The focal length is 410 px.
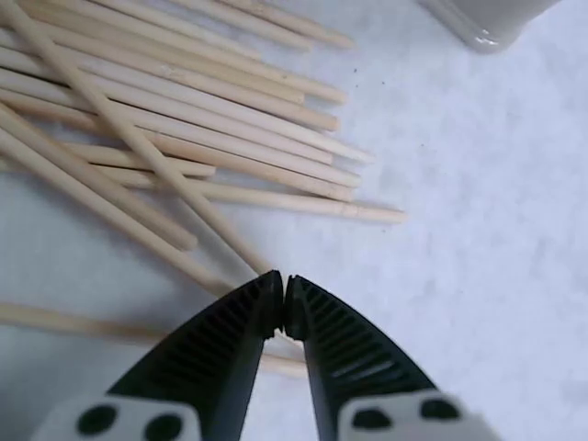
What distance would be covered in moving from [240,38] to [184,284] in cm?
9.0

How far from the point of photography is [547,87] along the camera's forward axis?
0.188m

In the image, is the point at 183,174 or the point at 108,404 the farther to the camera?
the point at 183,174

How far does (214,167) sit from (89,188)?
1.51 inches

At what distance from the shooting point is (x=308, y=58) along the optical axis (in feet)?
0.516

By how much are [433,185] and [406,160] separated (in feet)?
0.050

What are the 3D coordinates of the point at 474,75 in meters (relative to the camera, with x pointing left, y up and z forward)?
(-0.073, 0.063, 0.179)

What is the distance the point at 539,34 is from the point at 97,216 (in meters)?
0.204

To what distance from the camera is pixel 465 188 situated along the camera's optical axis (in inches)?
6.85

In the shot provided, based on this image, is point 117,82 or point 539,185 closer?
point 117,82

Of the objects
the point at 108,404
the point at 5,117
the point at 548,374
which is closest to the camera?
the point at 108,404

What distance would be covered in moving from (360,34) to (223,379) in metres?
0.139

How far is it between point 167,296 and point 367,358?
0.073 m

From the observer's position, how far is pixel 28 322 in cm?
12.1

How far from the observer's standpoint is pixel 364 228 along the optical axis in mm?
159

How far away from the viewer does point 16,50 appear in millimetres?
124

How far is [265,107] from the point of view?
14.7cm

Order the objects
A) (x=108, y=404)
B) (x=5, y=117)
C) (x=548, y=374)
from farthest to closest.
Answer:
1. (x=548, y=374)
2. (x=5, y=117)
3. (x=108, y=404)

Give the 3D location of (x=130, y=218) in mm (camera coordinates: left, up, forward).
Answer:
(53, 1, 128)

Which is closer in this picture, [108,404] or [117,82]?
[108,404]

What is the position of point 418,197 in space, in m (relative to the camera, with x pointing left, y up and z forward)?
(-0.046, 0.010, 0.167)

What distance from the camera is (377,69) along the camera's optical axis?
0.166 m

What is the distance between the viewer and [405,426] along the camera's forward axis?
7.1cm
